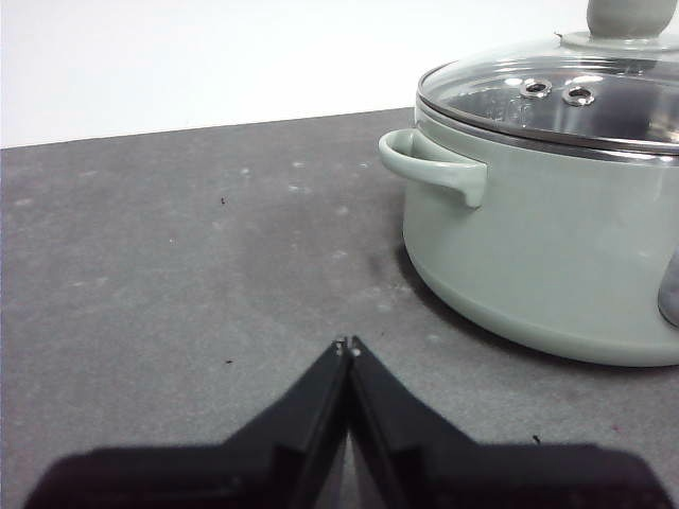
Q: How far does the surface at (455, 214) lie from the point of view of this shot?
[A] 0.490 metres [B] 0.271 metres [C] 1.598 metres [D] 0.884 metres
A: B
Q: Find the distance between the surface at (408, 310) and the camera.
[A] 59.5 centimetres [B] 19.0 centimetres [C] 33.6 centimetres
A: C
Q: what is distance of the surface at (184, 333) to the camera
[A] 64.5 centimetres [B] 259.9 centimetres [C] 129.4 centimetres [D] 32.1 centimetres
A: D
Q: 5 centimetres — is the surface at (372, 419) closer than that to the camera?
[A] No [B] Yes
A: A
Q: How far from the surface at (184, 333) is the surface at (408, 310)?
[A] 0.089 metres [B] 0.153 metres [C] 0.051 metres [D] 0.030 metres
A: B
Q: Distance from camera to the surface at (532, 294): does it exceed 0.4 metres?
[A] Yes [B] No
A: B
